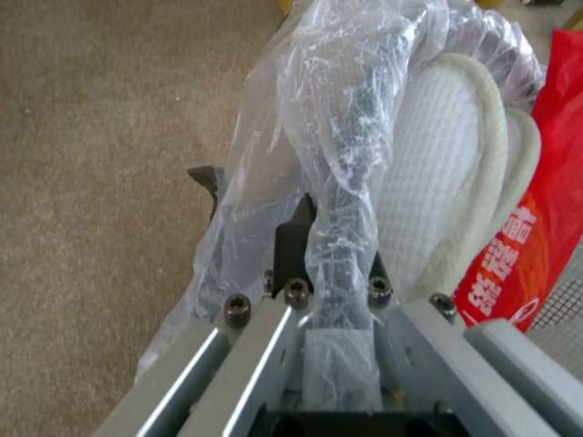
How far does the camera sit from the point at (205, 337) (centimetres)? The estimated depth of the point at (205, 337) from the camera is 8.3 centimeters.
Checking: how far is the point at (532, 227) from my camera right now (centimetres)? In camera coordinates, the point at (532, 227) has a depth of 14.4 centimeters.
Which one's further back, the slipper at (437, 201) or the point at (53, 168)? Comparing how far the slipper at (437, 201) and the point at (53, 168) are from the camera, the farther is the point at (53, 168).
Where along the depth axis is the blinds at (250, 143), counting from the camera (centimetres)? The camera can't see the blinds from here.
